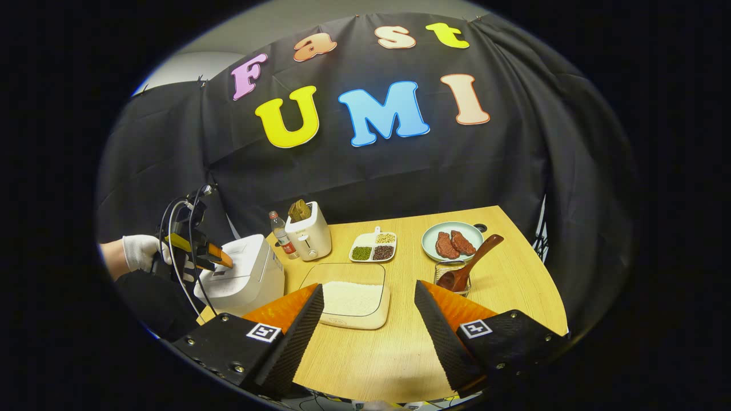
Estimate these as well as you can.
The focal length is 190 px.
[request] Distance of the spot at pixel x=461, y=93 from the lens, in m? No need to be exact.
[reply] 0.58 m
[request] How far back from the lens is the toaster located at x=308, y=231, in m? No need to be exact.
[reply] 0.57 m
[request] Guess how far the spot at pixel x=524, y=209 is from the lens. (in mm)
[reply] 696 mm
